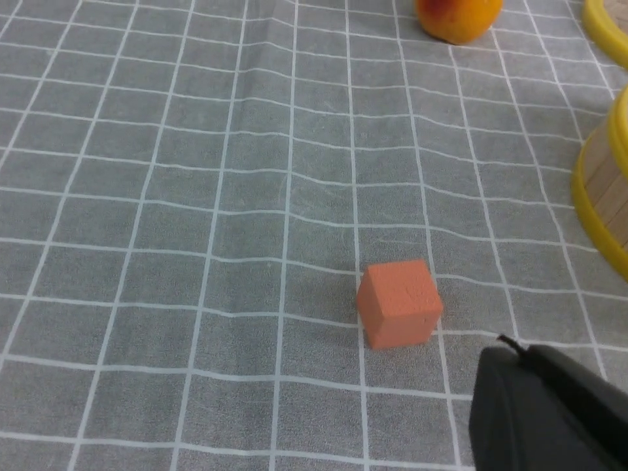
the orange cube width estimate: 4.8cm.
